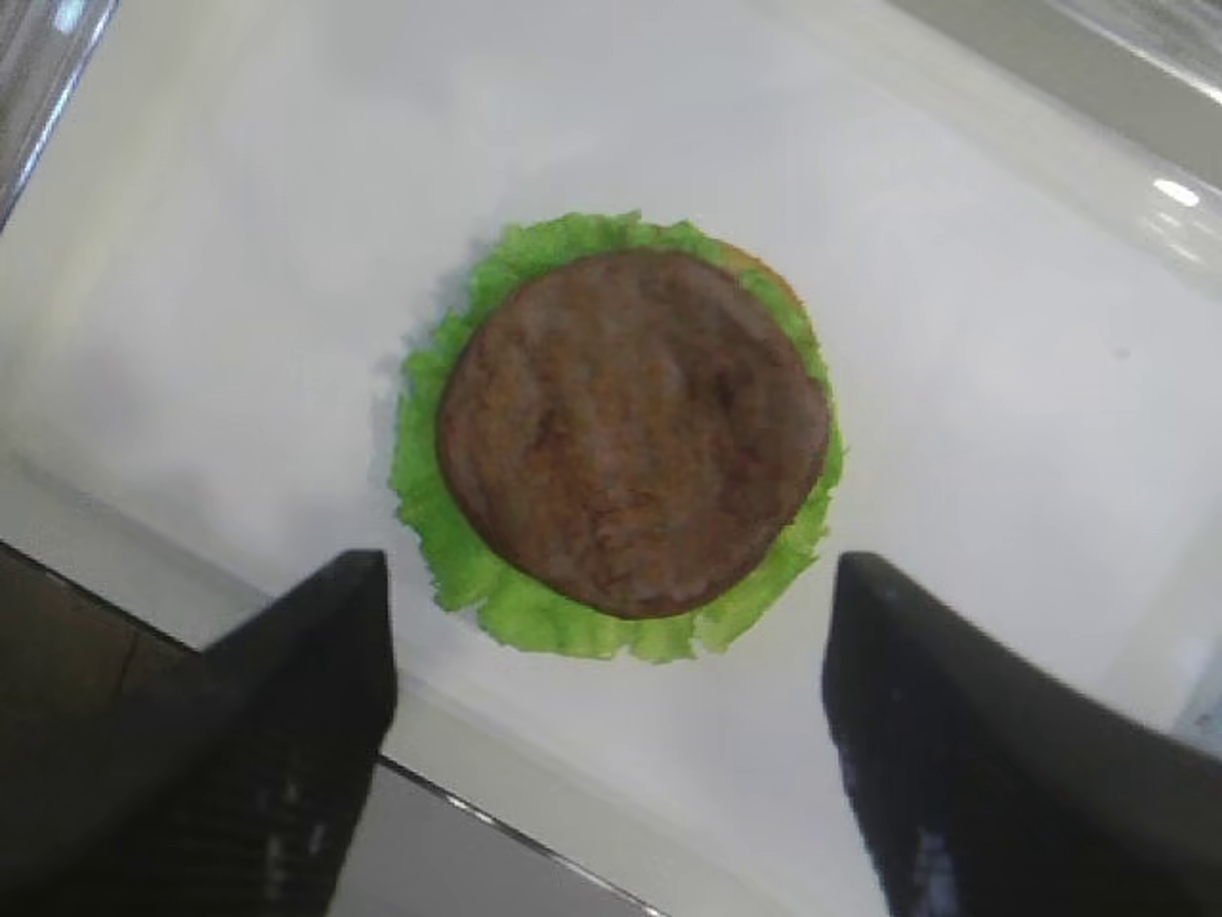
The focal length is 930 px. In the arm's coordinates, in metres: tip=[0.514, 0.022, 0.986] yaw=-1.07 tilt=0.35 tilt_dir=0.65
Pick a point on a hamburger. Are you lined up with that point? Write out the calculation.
Hamburger: at (629, 447)
Going straight down, the gripper lands at: (635, 517)
Error right in the picture ≈ -0.002 m
Error up in the picture ≈ 0.017 m
Picture right, in the arm's axes = (cos(yaw), sin(yaw)) = (cos(-1.07), sin(-1.07)) = (0.480, -0.877)
Picture up, in the arm's axes = (-sin(yaw), cos(yaw)) = (0.877, 0.480)
Move = error right × picture right + error up × picture up = -0.002 × (0.480, -0.877) + 0.017 × (0.877, 0.480) = (0.014, 0.010) m
New position = tip + move = (0.514, 0.022) + (0.014, 0.010) = (0.528, 0.032) m
Distance to move = √(0.014² + 0.010²) = 0.017 m
Lined up (within 0.02 m)? 0.017 < 0.02, so yes
